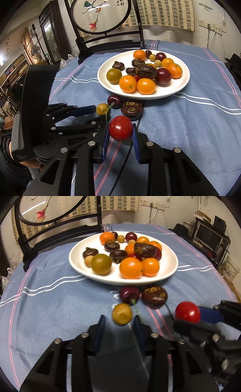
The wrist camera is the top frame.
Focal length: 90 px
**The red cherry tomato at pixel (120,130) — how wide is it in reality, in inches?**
Somewhere near 1.2 in.

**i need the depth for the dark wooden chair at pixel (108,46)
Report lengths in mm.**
The depth is 405 mm.

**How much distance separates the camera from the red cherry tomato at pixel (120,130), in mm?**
Maybe 107 mm.

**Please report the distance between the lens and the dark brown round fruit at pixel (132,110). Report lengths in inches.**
It's roughly 6.1 in from the lens.

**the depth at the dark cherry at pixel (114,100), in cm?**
I'd say 18.1 cm.

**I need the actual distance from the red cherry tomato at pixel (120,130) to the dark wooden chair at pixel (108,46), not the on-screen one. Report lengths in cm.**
Estimated: 43.8 cm.

